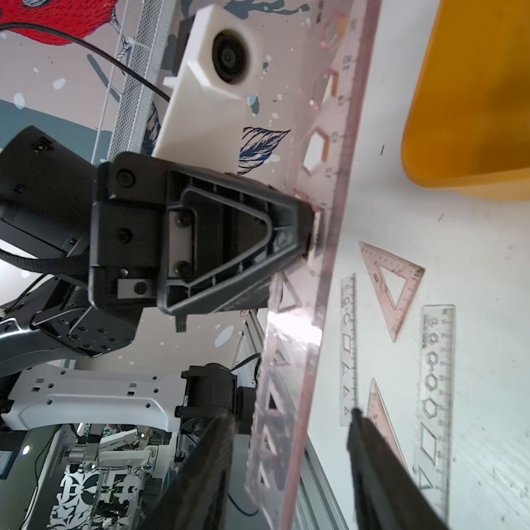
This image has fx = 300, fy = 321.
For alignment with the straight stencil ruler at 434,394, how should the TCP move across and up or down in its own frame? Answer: 11.2 centimeters right and 9.7 centimeters down
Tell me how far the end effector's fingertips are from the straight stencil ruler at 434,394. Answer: roughly 17.8 centimeters
